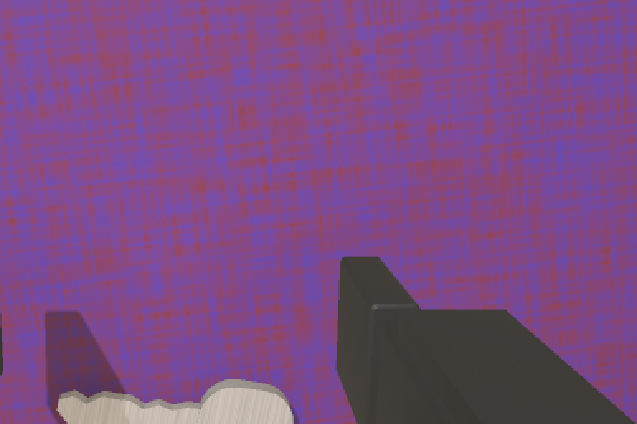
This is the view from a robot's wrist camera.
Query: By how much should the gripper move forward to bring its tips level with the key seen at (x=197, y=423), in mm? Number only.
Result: 19
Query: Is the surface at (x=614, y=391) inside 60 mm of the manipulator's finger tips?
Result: No.
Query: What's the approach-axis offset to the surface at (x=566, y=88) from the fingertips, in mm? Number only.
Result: 27
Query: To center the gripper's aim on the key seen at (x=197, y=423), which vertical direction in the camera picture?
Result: down
